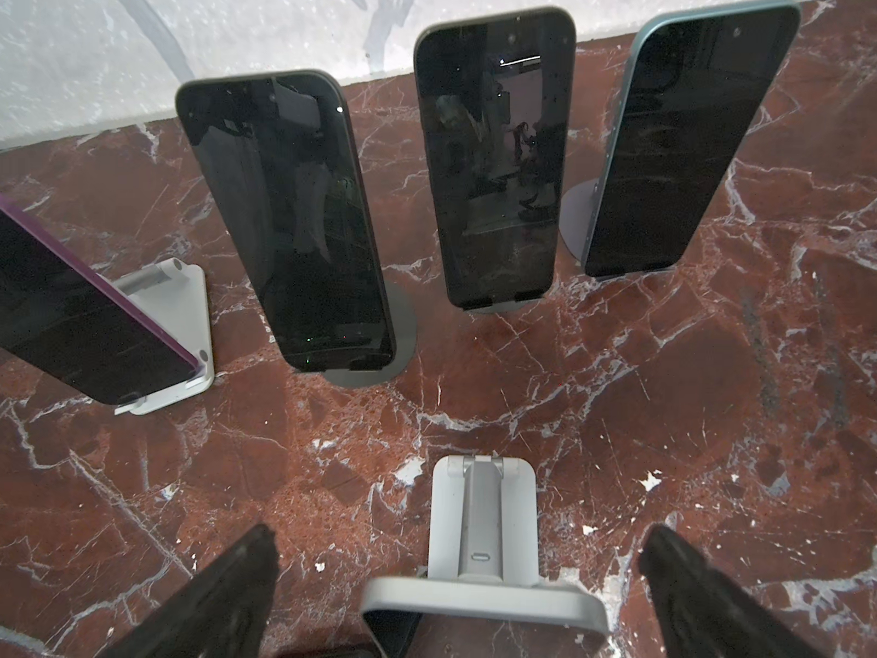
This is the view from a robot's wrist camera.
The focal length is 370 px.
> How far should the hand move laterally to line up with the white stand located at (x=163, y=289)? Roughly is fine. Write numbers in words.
Left twenty-four centimetres
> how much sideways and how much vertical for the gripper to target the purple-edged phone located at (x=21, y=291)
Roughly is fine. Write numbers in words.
Left twenty-three centimetres, up two centimetres
